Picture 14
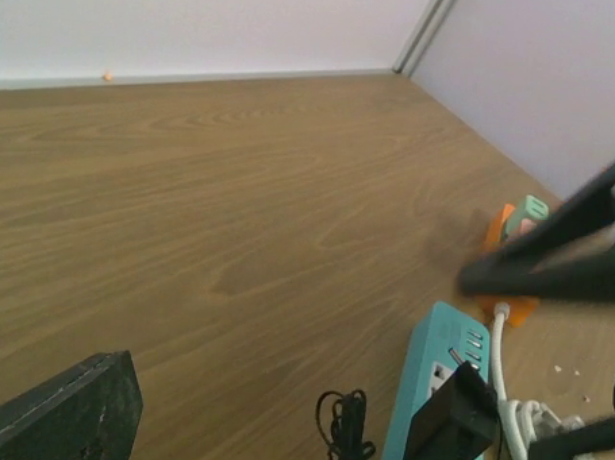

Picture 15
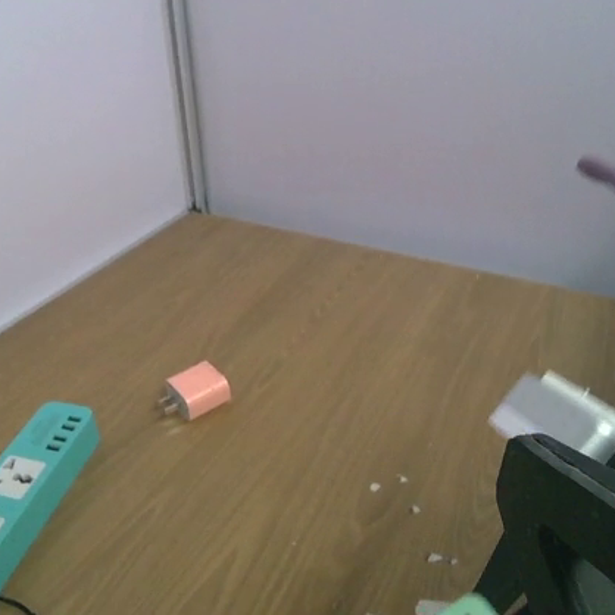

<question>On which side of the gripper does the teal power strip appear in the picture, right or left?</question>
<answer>left</answer>
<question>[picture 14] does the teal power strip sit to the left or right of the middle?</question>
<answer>right</answer>
